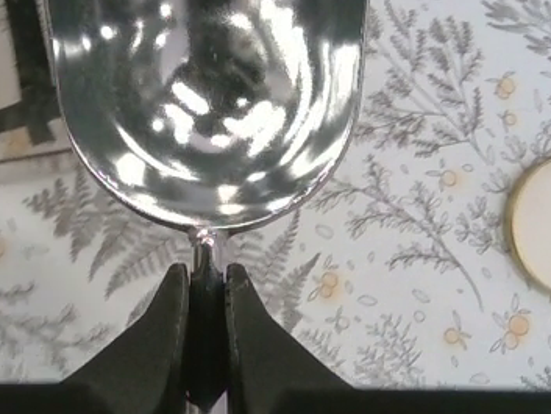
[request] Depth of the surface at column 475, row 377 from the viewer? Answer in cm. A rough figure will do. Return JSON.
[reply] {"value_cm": 36}
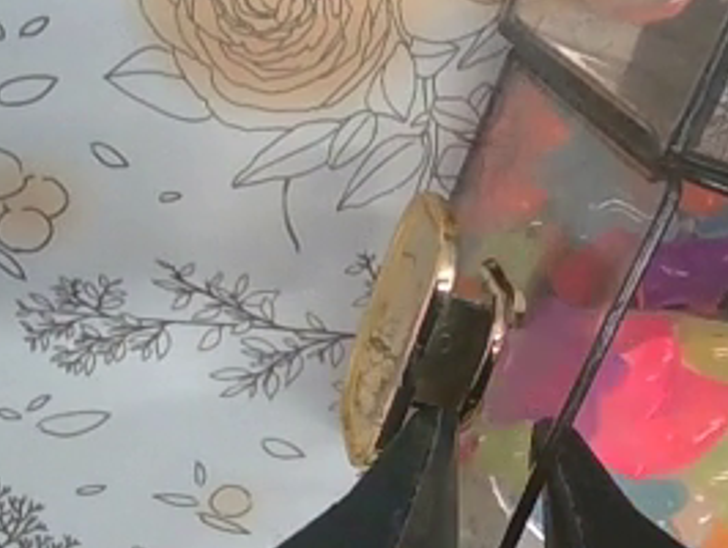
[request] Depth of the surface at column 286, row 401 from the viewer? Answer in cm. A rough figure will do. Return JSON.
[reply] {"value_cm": 19}
